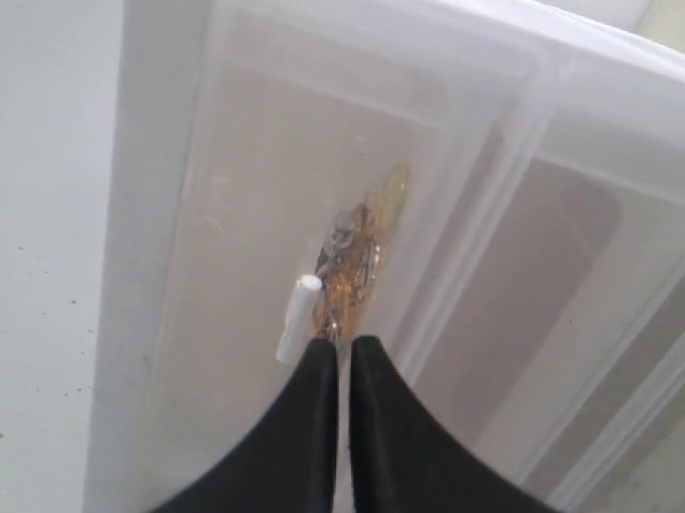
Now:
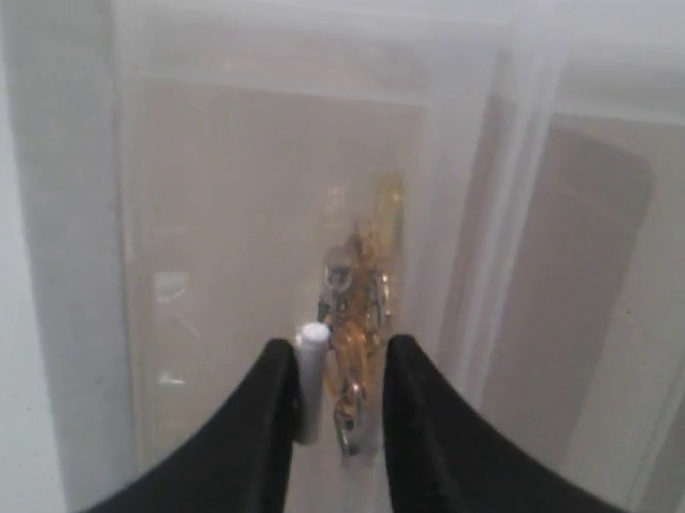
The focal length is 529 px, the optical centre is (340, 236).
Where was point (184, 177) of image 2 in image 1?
[238, 142]
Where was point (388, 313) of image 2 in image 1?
[373, 277]
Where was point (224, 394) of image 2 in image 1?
[233, 312]
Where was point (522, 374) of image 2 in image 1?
[473, 350]
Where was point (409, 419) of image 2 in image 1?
on the gripper
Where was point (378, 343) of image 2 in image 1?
[360, 298]
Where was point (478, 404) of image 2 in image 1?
[432, 365]
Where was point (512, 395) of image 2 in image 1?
[461, 364]
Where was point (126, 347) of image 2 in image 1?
[168, 261]
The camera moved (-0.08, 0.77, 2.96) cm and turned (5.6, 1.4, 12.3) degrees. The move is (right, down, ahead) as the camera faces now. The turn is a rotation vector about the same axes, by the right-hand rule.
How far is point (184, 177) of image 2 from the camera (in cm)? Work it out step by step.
Match in image 1: (238, 142)
Lens distortion: small
Corrected for the turn = (238, 142) rotated by (-5.6, -1.4, -12.3) degrees = (214, 219)
Shift in y = 219 − 177 = 42 px
Pixels from centre = 219 − 236 = -17 px
Depth = (focal length × move down − pixels from centre × move ahead) ÷ shift = (529 × 0.77 − (-17) × 2.96) ÷ 42 = (407.33 − (-50.32)) ÷ 42 = 457.65 ÷ 42 = 10.9 cm
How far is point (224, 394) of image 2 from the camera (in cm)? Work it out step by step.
Match in image 1: (233, 312)
Lens distortion: small
Corrected for the turn = (233, 312) rotated by (-5.6, -1.4, -12.3) degrees = (242, 389)
Shift in x = 242 − 224 = 18 px
Pixels from centre = 242 − 340 = -98 px
Depth = (focal length × move right − pixels from centre × move ahead) ÷ shift = (529 × (-0.08) − (-98) × 2.96) ÷ 18 = (-42.32 − (-290.08)) ÷ 18 = 247.76 ÷ 18 = 13.8 cm
